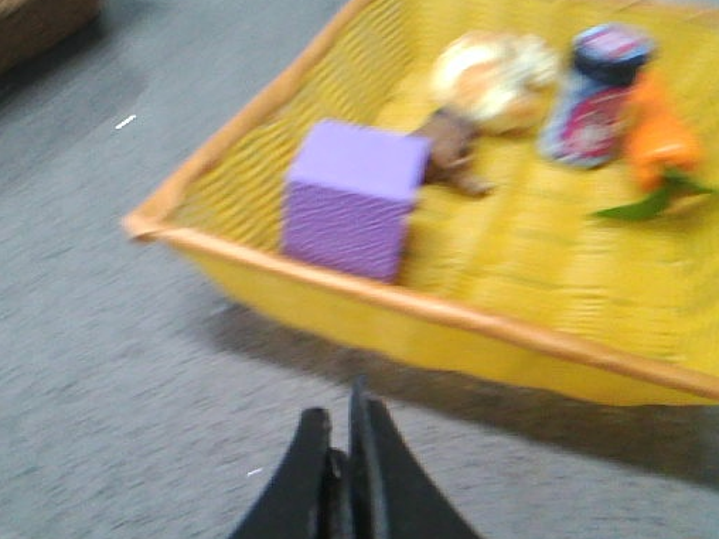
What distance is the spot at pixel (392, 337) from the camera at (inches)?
It's roughly 11.9 in from the lens.
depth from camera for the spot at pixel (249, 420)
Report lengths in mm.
I'd estimate 312 mm.
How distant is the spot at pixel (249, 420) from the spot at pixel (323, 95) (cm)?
About 24.0 cm, straight-line.
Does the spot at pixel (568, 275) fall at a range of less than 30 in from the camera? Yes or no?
yes
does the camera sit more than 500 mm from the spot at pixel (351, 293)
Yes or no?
no
